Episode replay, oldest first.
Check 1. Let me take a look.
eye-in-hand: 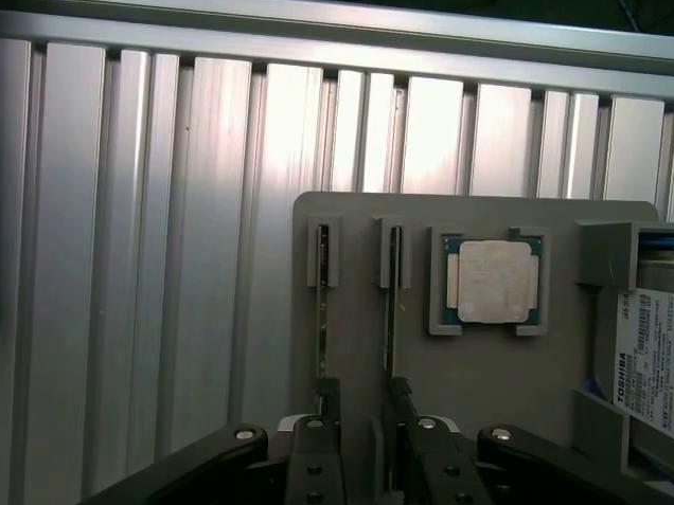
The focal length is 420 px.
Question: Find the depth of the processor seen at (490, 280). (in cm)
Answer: 21.8

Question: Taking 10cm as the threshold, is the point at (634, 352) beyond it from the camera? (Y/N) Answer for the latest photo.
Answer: Y

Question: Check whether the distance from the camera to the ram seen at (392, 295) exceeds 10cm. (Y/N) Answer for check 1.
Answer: Y

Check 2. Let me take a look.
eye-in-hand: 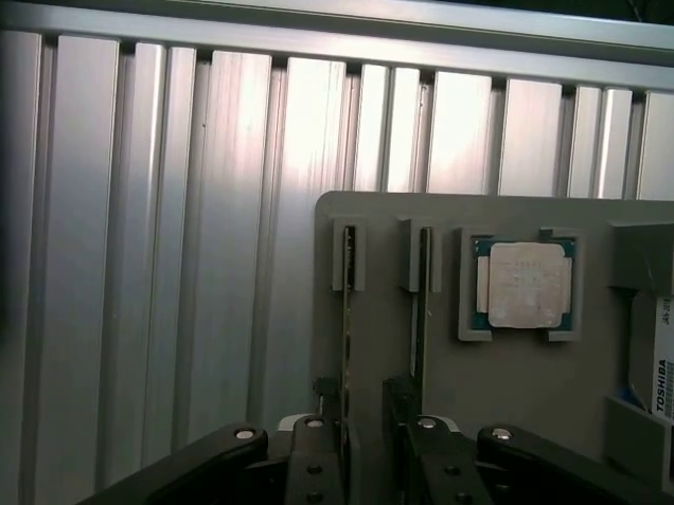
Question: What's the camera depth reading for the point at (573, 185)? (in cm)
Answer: 23.1

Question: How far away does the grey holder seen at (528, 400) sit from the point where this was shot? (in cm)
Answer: 22.2

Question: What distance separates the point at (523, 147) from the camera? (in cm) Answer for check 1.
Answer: 24.0

